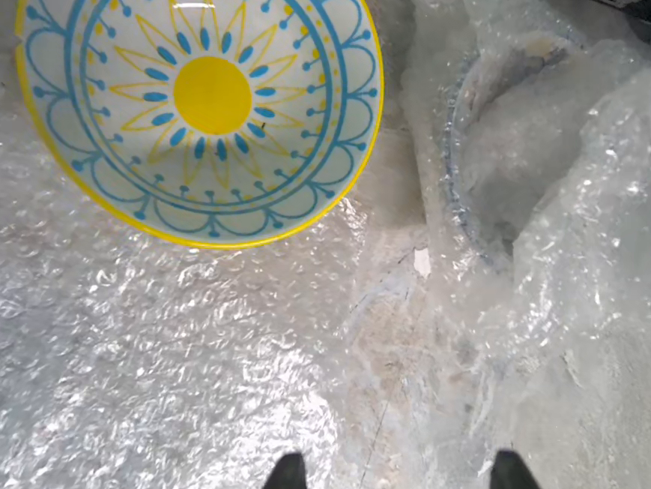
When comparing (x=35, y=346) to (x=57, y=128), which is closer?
(x=57, y=128)

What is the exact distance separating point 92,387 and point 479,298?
158 mm

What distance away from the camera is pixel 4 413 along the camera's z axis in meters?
0.212

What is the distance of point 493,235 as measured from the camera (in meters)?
0.219

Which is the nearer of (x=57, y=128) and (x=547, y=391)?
(x=57, y=128)

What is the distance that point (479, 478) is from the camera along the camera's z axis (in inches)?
11.03

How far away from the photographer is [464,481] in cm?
27.7

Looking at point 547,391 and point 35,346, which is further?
point 547,391

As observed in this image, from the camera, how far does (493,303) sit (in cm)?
21.0

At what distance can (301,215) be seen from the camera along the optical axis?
0.194m

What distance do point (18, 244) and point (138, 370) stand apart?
6.4cm

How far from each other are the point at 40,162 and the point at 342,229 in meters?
0.127

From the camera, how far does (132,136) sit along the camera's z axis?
0.681 feet

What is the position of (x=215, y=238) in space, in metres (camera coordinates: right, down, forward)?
(-0.036, -0.003, 0.183)

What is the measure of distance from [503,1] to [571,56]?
4.8 centimetres

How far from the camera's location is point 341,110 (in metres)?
0.210

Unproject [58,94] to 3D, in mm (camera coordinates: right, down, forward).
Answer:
(-87, -48, 179)
